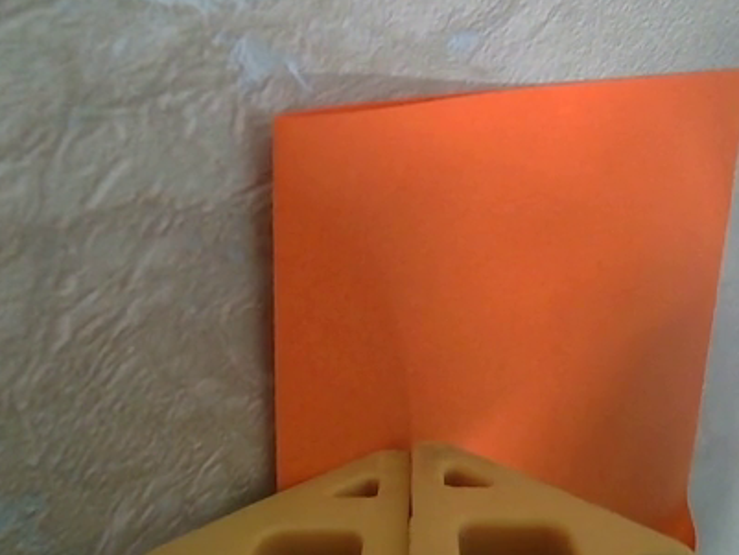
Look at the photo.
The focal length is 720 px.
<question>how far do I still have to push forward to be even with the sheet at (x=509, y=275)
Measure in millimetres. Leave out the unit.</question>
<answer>15</answer>
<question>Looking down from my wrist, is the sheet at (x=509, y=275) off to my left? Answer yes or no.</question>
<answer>No</answer>
